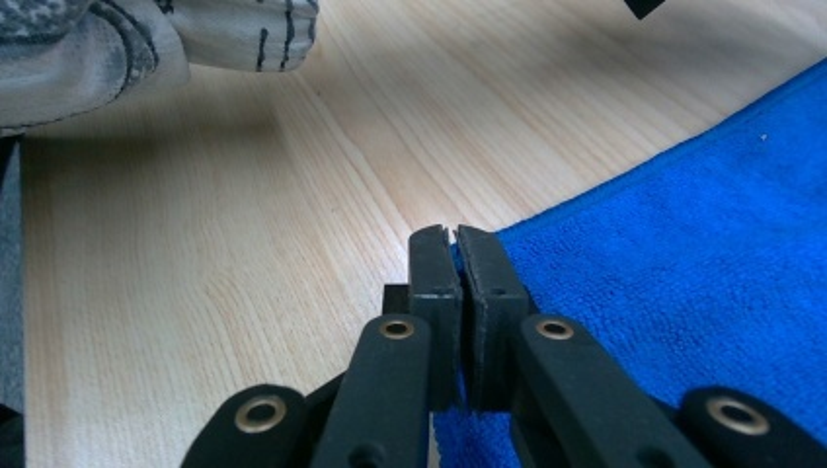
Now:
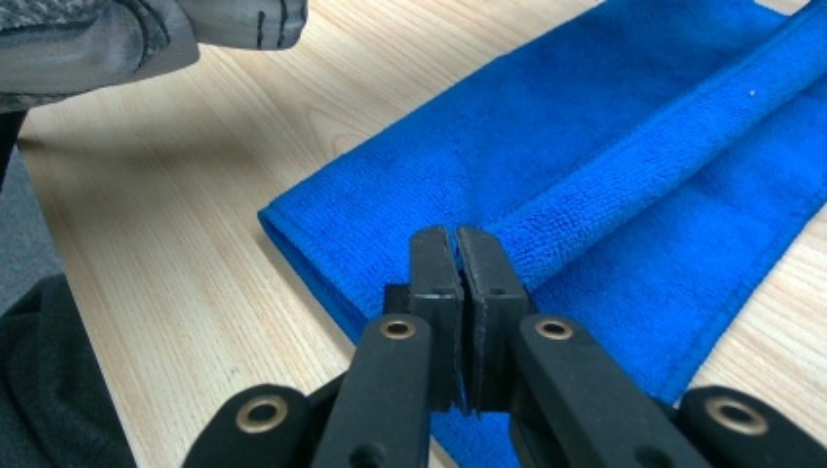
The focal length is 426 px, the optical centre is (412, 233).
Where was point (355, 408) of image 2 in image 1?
on the gripper
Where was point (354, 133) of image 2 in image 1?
hidden
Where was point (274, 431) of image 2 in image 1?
on the gripper
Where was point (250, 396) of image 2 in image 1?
on the gripper
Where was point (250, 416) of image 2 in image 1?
on the gripper
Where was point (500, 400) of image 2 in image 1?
on the gripper
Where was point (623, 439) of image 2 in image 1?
on the gripper
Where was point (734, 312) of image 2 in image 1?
out of view
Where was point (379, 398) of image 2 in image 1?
on the gripper
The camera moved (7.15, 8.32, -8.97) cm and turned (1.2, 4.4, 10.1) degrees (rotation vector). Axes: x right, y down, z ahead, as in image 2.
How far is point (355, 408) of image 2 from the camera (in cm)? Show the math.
Same point in image 1: it moves with the camera, so can't triangulate
Estimated depth ~ 5.2 cm
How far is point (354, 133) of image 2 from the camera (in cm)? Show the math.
Same point in image 1: hidden, so can't triangulate
Estimated depth ~ 21.1 cm
